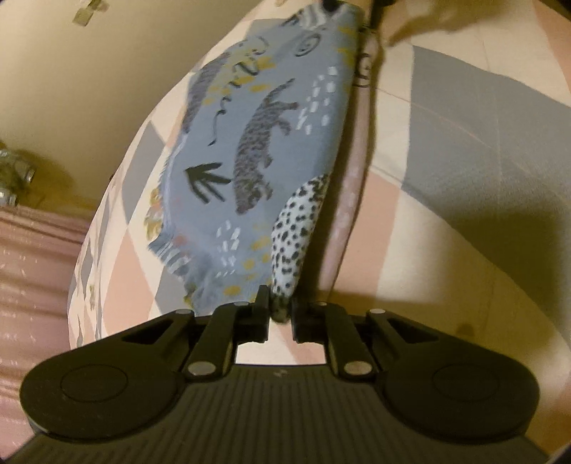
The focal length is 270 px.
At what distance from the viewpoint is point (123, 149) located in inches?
55.03

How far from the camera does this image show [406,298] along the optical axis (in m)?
0.121

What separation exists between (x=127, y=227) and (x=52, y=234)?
48.38 inches

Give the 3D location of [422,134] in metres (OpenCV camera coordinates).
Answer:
(0.087, -0.058, 0.140)

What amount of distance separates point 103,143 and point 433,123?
171.4 centimetres

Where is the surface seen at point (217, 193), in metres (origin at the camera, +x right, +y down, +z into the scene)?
(-0.050, -0.027, 0.204)

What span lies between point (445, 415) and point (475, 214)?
0.107 metres

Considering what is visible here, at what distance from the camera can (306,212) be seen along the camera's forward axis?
14.1cm

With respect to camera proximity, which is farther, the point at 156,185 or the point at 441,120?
the point at 156,185

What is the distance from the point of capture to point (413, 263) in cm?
12.4

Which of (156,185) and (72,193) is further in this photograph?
(72,193)

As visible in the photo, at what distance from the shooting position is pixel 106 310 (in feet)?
1.043

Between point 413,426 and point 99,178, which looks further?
point 99,178

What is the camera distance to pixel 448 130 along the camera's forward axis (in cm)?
13.0

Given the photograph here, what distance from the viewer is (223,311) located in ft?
0.311

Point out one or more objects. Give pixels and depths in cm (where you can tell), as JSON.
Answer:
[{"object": "cream wall", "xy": [89, 89], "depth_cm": 98.1}, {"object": "bed cover", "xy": [445, 118], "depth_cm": 13.2}, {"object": "blue garment", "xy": [257, 150]}]

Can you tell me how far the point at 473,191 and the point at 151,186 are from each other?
0.380 meters

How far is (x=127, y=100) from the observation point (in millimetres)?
1147
